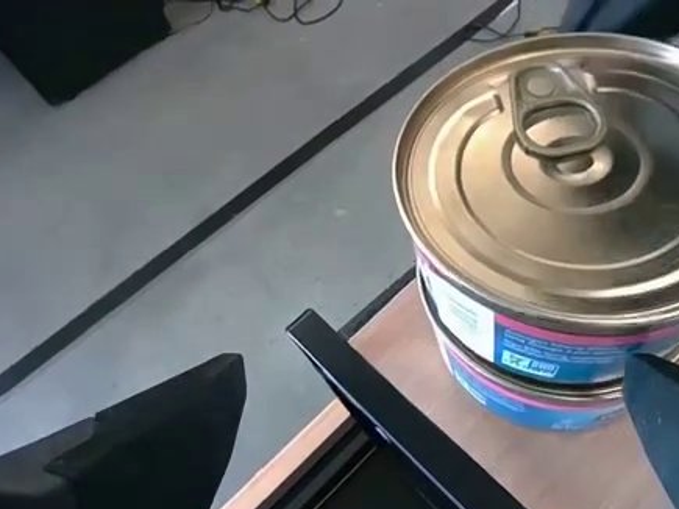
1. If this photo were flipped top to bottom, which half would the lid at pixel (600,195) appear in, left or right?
right
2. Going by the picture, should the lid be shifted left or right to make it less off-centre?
left
